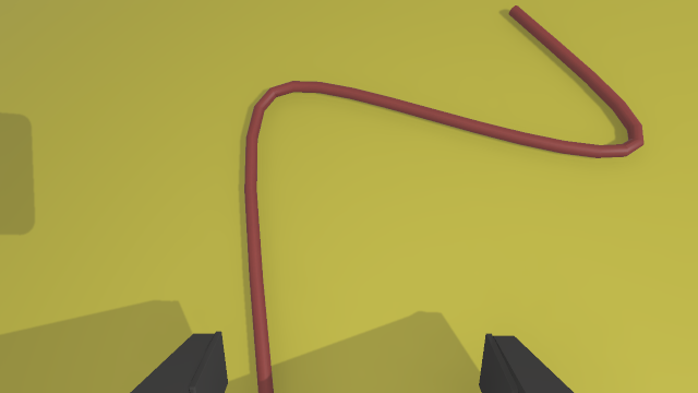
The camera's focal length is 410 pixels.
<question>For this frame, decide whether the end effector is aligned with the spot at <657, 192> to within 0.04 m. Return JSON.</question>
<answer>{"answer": false}</answer>
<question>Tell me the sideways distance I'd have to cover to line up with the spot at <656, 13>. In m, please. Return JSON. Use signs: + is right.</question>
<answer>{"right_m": 0.121}</answer>
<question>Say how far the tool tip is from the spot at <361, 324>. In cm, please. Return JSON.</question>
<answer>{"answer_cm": 1.8}</answer>
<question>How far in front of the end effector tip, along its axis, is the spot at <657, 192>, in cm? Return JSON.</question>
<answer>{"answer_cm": 3.8}</answer>
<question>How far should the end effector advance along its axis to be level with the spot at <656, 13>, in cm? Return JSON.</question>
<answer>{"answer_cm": 9.1}</answer>
